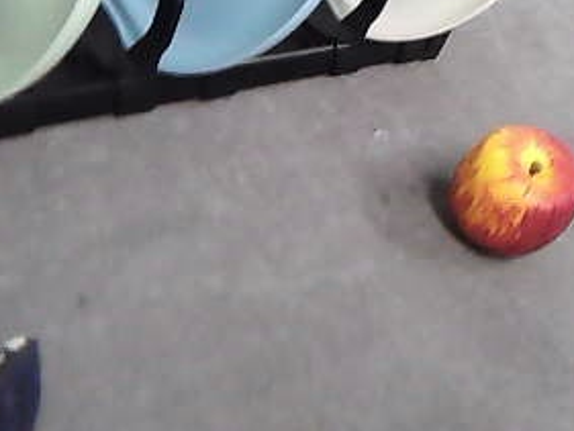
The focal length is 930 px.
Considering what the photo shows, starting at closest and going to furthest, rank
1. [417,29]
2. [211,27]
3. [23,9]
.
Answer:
[23,9]
[211,27]
[417,29]

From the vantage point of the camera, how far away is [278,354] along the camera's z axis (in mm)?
454

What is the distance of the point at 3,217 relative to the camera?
17.99 inches

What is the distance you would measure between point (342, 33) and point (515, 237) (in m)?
0.183

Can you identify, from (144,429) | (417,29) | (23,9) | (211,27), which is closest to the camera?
(144,429)

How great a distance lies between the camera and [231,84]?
0.561 metres

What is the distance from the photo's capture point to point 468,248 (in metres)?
0.547

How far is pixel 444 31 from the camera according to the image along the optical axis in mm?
591

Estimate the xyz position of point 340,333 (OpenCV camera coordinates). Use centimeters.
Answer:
(2.7, 6.0, 47.3)

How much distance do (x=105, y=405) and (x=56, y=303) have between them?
0.056m

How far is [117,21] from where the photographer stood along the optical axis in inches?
21.19

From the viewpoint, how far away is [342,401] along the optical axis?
44.8 centimetres

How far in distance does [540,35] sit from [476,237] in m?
0.278

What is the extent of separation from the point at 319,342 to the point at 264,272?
0.047 m

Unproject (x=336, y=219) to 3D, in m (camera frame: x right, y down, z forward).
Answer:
(0.028, 0.002, 0.527)

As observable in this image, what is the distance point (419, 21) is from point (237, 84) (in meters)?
0.131

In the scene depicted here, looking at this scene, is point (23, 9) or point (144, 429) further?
point (23, 9)

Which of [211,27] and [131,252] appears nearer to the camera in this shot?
[131,252]

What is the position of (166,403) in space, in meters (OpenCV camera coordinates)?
(-0.053, 0.083, 0.419)

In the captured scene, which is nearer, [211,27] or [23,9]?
[23,9]

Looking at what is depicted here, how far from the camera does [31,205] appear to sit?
0.468 metres

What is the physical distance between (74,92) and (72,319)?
13.2 cm

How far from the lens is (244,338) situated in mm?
454
